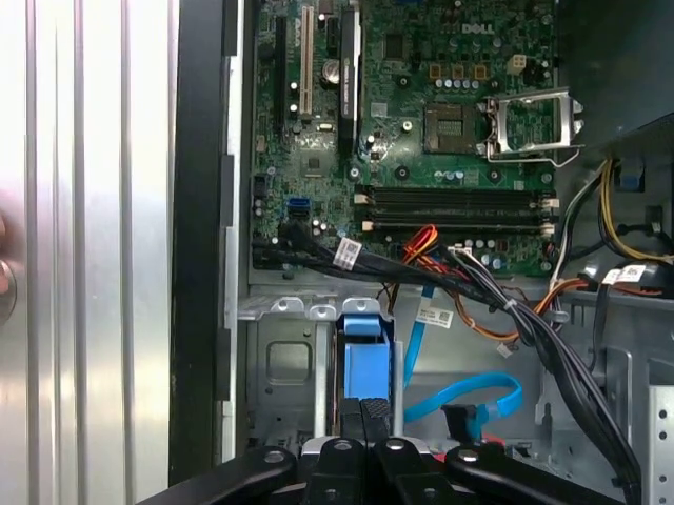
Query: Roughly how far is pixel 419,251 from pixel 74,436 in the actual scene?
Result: approximately 32.1 centimetres
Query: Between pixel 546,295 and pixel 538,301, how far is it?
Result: approximately 2.3 centimetres
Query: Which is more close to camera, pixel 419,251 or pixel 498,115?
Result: pixel 419,251
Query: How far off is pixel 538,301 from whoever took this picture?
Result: approximately 33.9 centimetres
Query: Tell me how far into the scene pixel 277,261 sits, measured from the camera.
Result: approximately 32.6 centimetres
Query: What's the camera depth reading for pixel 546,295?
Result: approximately 31.8 centimetres
